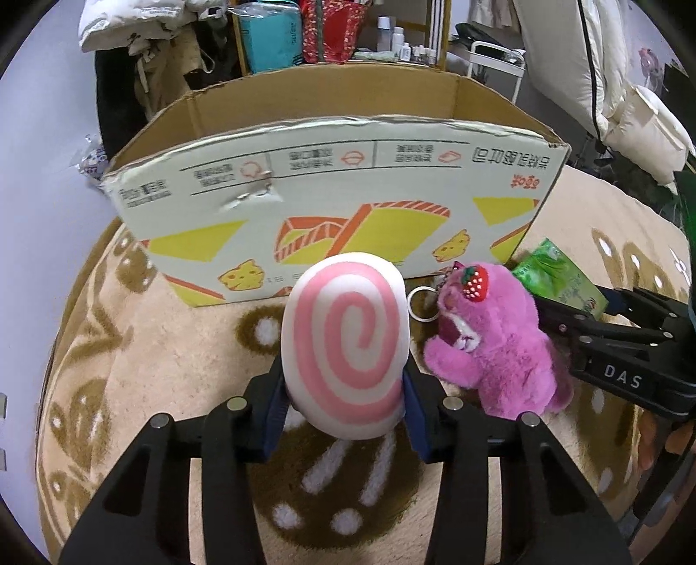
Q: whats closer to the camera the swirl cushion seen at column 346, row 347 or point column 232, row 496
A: Point column 232, row 496.
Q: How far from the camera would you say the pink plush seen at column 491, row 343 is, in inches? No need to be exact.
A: 5 in.
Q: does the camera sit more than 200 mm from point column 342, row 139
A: Nope.
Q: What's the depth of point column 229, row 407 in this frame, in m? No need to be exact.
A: 0.07 m.
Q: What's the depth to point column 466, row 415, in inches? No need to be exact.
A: 3 in.
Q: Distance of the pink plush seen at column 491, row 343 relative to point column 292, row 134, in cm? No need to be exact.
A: 13 cm.
